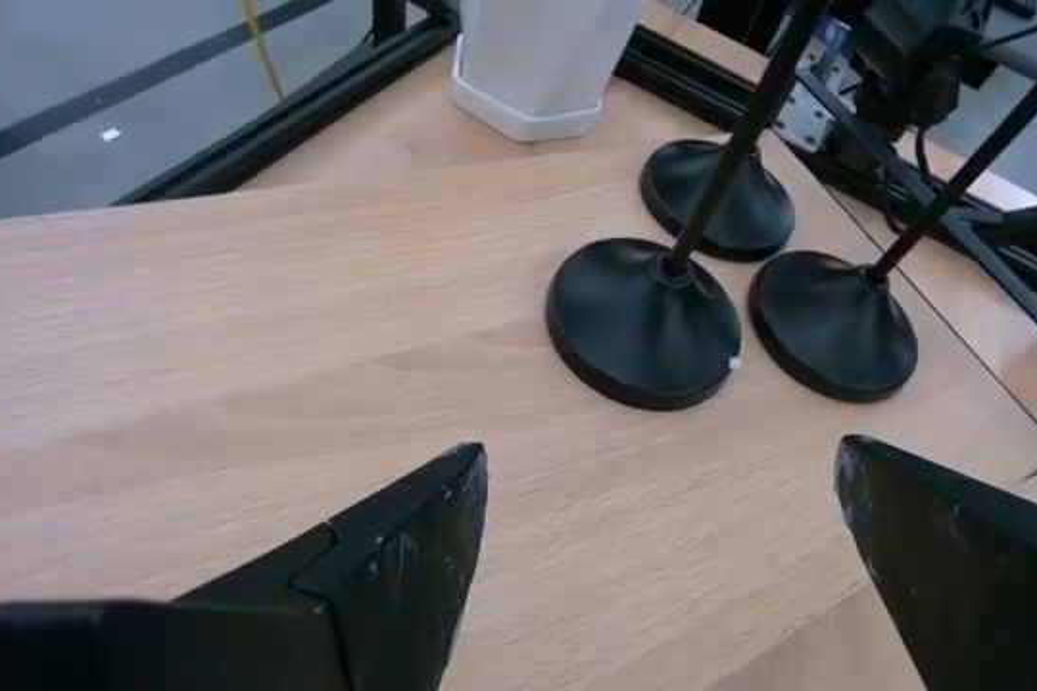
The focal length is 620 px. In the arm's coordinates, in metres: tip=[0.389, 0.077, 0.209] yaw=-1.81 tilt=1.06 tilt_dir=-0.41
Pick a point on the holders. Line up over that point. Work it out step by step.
Holders: at (640, 342)
Where the gripper would land: (565, 584)
Gap right in the picture ≈ 0.017 m
Gap up in the picture ≈ 0.071 m
Picture right, in the arm's axes = (cos(yaw), sin(yaw)) = (cos(-1.81), sin(-1.81)) = (-0.237, -0.972)
Picture up, in the arm's axes = (-sin(yaw), cos(yaw)) = (0.972, -0.237)
Move = gap right · picture right + gap up · picture up = 0.017 · (-0.237, -0.972) + 0.071 · (0.972, -0.237) = (0.065, -0.033) m
Target = tip + move = (0.389, 0.077) + (0.065, -0.033) = (0.454, 0.044) m
Distance to move = √(0.065² + (-0.033)²) = 0.073 m
Already lined up (within 0.02 m)? 0.073 ≥ 0.02, so no
